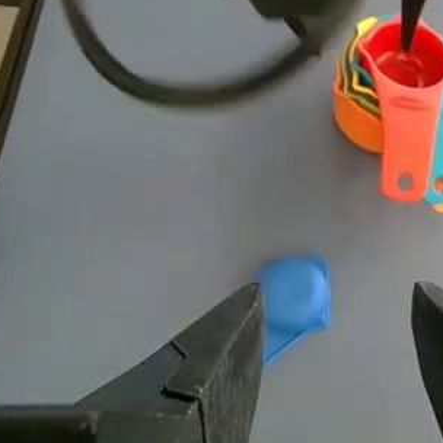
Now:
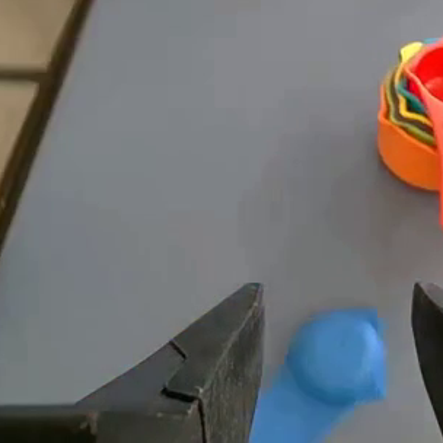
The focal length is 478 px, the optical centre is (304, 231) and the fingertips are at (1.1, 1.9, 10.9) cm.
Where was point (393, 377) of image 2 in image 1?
[336, 311]
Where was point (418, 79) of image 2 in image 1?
[370, 56]
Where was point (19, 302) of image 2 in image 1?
[9, 246]
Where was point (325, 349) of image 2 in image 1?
[279, 289]
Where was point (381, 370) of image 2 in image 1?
[326, 307]
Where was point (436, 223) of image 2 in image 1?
[377, 185]
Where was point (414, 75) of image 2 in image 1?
[367, 51]
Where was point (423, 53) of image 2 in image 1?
[376, 29]
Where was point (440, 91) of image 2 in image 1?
[389, 64]
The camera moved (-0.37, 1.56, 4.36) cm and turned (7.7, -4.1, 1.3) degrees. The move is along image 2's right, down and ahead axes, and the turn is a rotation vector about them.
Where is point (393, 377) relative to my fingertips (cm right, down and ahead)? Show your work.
Same point in image 1: (336, 311)
Lens distortion: small
With the camera's turn undone = (336, 311) rotated by (-7.7, 4.1, -1.3) degrees = (375, 379)
Shift in x = 375 - 393 = -18 px
Pixels from centre = 375 - 304 = 71 px
Depth = (focal length * move right - pixels from centre * move ahead) / shift = (478 * (-0.37) - 71 * 4.36) / (-18) = (-176.86 - 309.56) / (-18) = -486.42 / (-18) = 27.0 cm
Right of the camera = (x - centre x) * depth / focal length = (393 - 304) * 27.0 / 478 = 5.0 cm
Down from the camera = (y - centre y) * depth / focal length = (377 - 231) * 27.0 / 478 = 8.2 cm
Offset = (right, down, depth) - fingertips = (5.0, 8.2, 27.0) - (1.1, 1.9, 10.9) = (3.9, 6.3, 16.1) cm
If I closed now, would that point be between the fingertips? no
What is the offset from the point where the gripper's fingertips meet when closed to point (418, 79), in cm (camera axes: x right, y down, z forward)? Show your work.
Same point in image 1: (370, 56)
Lens distortion: small
With the camera's turn undone = (370, 56) rotated by (-7.7, 4.1, -1.3) degrees = (399, 122)
Shift in y = 122 - 79 = 43 px
Pixels from centre = 122 - 231 = -109 px
Depth = (focal length * move down - pixels from centre * move ahead) / shift = (478 * 1.56 - (-109) * 4.36) / 43 = (745.68 - (-475.24)) / 43 = 1220.92 / 43 = 28.4 cm
Right of the camera = (x - centre x) * depth / focal length = (418 - 304) * 28.4 / 478 = 6.8 cm
Down from the camera = (y - centre y) * depth / focal length = (79 - 231) * 28.4 / 478 = -9.0 cm
Offset = (right, down, depth) - fingertips = (6.8, -9.0, 28.4) - (1.1, 1.9, 10.9) = (5.7, -10.9, 17.5) cm
If I closed now, would that point be between the fingertips? no
